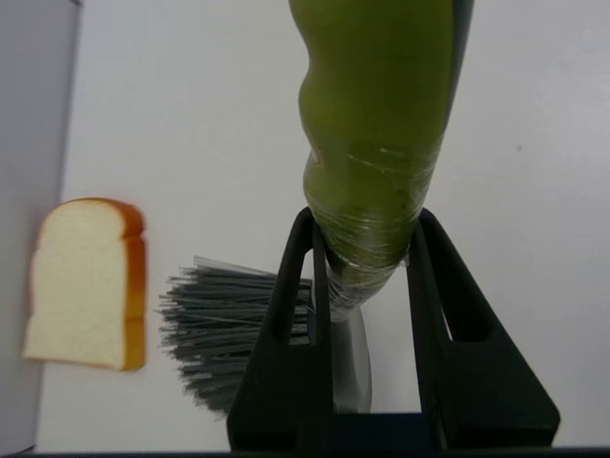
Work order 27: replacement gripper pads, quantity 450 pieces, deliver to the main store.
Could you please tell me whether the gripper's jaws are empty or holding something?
The gripper's jaws are closed around an object.
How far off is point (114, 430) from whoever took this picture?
about 368 mm
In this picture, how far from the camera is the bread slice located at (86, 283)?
about 365 mm
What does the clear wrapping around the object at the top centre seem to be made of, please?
Thin plastic film
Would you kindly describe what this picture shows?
A black two-fingered gripper holds a green object with a clear wrapping above a white surface, where a slice of bread and a brush-like item with dark grey bristles also lie.
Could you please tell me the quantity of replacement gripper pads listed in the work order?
450 pieces
